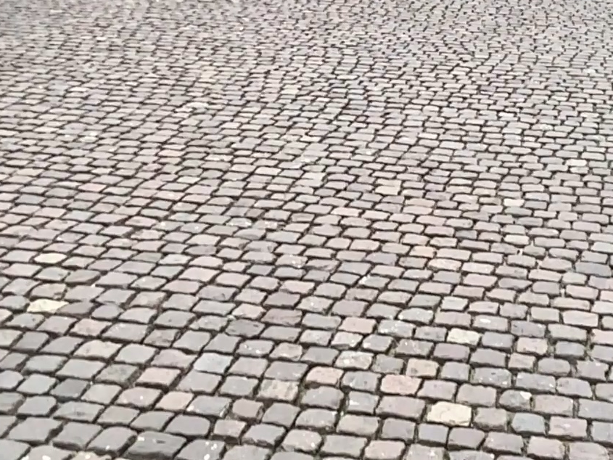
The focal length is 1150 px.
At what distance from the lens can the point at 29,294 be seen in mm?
3692

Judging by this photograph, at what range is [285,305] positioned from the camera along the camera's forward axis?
362cm

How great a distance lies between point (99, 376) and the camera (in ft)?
10.4

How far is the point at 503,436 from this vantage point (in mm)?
2851

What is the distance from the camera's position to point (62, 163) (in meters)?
5.09

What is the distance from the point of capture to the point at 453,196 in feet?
15.4

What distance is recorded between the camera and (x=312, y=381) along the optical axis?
3137 mm

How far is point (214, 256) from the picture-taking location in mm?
4025

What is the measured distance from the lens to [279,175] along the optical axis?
498 centimetres
